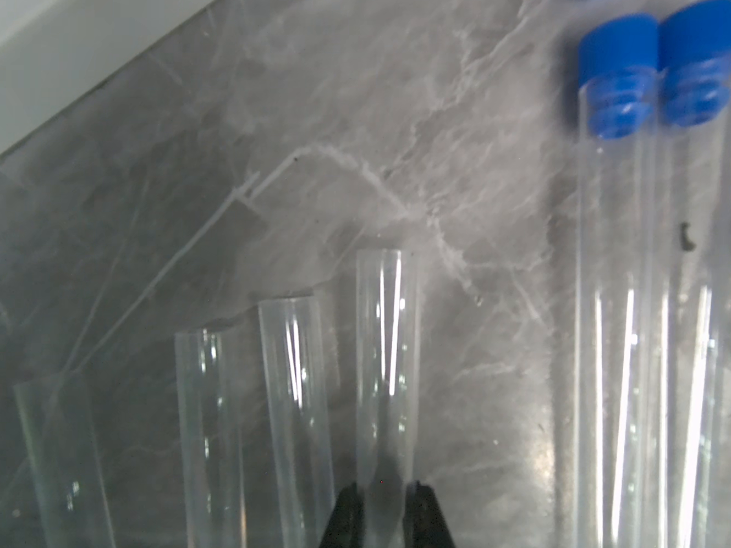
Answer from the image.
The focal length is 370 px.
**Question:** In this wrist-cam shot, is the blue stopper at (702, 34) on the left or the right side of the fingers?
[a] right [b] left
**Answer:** [a] right

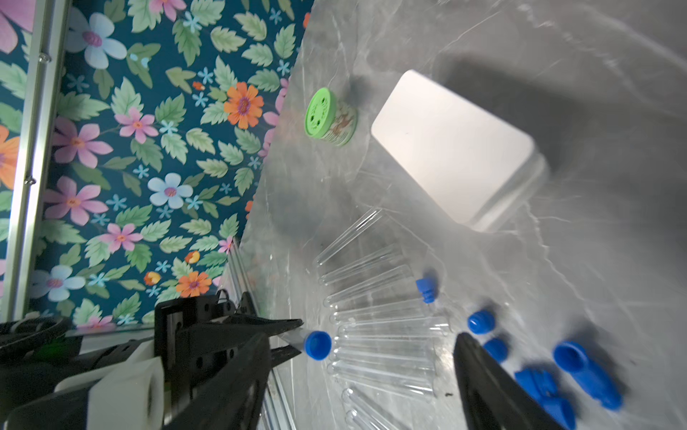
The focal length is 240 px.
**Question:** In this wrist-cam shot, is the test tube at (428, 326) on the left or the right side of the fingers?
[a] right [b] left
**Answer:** [a] right

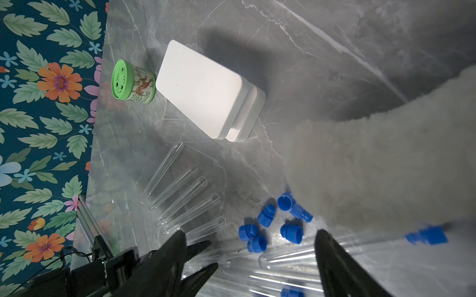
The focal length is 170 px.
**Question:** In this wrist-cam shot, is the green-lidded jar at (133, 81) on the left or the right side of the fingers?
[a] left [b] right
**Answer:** [a] left

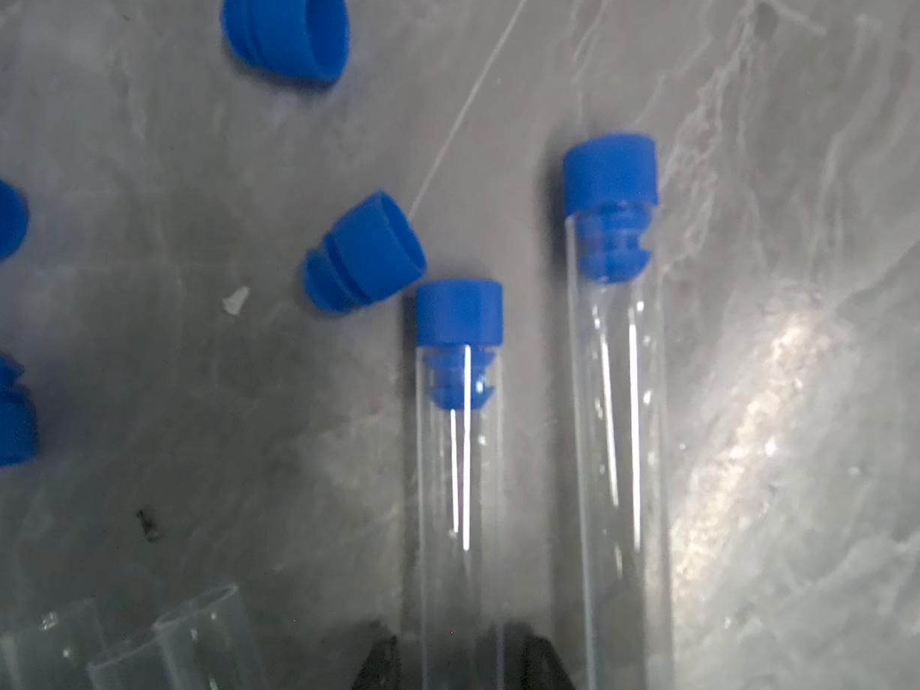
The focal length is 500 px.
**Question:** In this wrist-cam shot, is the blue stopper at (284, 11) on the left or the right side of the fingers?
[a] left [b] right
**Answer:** [a] left

